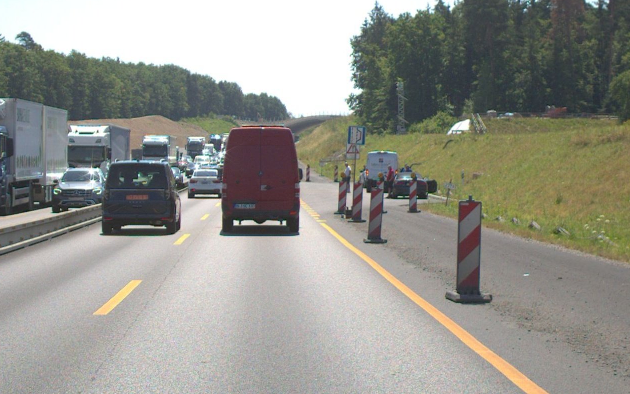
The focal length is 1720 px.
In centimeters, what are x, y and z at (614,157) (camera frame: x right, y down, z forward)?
(1094, -142, 6300)

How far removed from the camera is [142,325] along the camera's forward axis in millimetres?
17285

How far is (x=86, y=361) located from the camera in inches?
552

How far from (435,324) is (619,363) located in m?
3.85

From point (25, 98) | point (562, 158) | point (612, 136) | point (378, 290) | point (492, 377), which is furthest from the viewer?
point (562, 158)

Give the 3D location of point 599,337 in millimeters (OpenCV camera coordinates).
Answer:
(2708, 1326, 16421)

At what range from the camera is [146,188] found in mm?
40904

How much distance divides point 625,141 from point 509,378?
53.2m

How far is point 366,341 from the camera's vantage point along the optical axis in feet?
51.8

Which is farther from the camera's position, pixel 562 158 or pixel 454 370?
pixel 562 158

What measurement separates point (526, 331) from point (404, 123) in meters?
38.9

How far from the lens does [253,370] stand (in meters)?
13.4

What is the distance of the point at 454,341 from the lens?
52.3 feet

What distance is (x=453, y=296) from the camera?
22.0m

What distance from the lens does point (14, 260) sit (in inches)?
1167

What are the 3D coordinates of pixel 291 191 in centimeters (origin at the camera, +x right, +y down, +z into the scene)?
(-58, -13, 4175)

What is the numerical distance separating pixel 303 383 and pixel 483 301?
8136 millimetres

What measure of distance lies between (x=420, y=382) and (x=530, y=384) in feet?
2.63

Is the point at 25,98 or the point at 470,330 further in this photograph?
the point at 25,98

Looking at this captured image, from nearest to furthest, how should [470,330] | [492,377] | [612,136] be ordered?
[492,377] < [470,330] < [612,136]

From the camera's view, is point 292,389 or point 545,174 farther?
point 545,174

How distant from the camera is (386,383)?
1270 centimetres

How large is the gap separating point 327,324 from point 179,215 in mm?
23433
